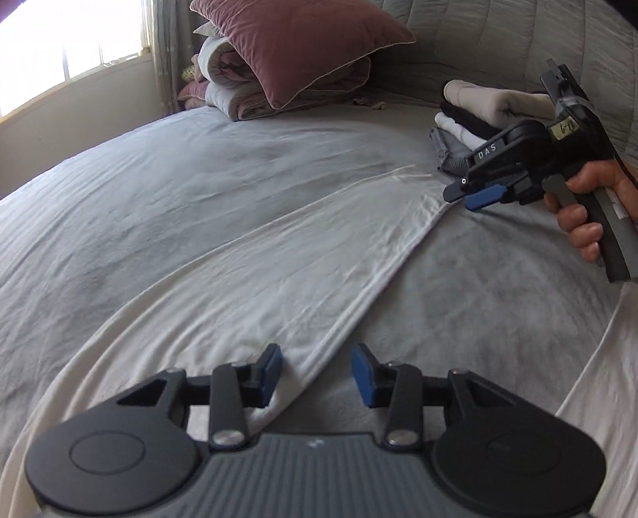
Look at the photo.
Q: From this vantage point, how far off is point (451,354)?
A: 16.1 cm.
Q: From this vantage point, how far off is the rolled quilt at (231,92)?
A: 73.0 cm.
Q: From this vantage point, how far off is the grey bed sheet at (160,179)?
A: 42.6 cm.
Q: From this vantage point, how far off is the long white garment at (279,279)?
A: 22.3 cm.
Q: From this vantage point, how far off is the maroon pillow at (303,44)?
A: 53.3 cm.
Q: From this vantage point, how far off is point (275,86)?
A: 60.4 cm.
